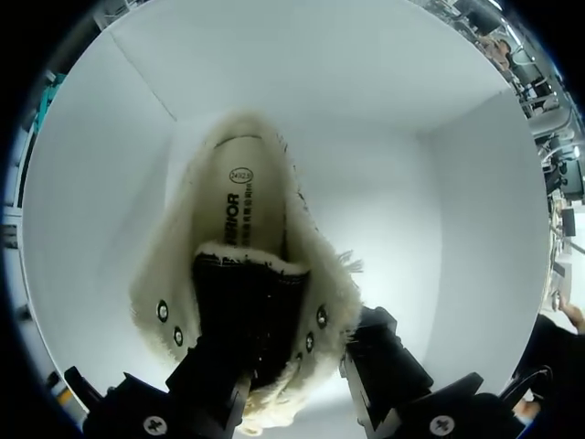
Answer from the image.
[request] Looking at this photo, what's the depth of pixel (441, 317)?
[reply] 192 mm
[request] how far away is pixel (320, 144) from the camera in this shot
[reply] 164 mm
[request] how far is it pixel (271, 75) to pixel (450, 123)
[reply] 192 mm
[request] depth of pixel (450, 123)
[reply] 143 mm
